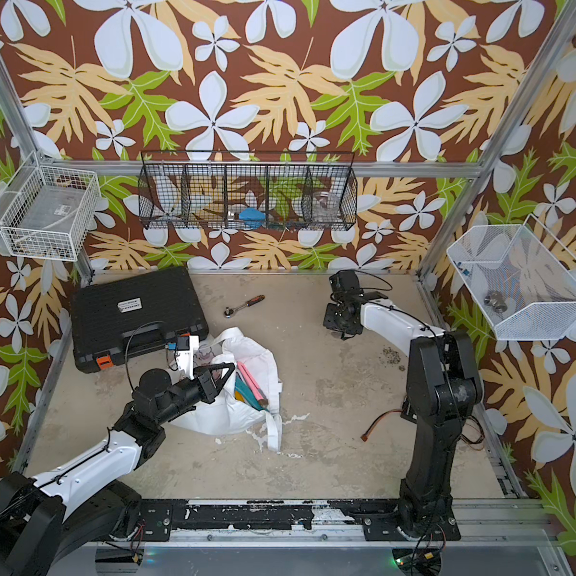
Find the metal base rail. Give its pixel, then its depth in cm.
(187, 521), 76.7 cm
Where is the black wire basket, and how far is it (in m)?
(189, 198), 1.007 m
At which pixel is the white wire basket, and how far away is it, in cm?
(48, 211), 86.5 cm
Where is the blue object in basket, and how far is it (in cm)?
(253, 218), 96.1 cm
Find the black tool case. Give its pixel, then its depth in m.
(113, 320), 0.996 m
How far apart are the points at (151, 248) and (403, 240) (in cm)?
84.7
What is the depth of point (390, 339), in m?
0.671
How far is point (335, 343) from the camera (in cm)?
104.1
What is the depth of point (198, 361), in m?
0.985
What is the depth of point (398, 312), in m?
0.668
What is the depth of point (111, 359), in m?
0.957
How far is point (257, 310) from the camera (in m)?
1.136
